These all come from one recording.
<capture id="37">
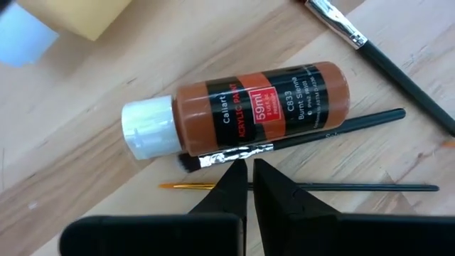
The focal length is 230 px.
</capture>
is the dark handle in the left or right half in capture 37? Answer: right
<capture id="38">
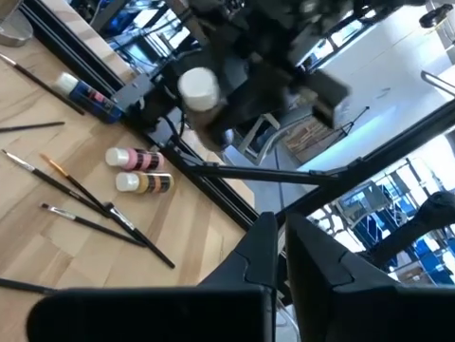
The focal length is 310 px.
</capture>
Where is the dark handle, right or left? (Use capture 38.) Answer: left
